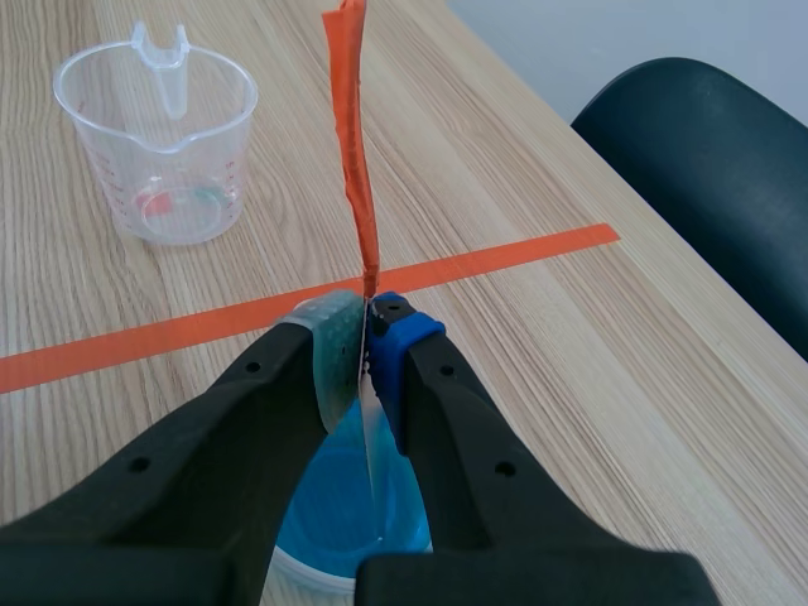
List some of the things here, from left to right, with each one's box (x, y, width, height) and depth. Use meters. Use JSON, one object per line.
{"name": "orange tape strip", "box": [0, 223, 619, 170], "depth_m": 0.239}
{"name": "clear plastic measuring cup", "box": [54, 23, 204, 221], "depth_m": 0.318}
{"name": "dark chair", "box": [572, 58, 236, 302], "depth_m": 0.444}

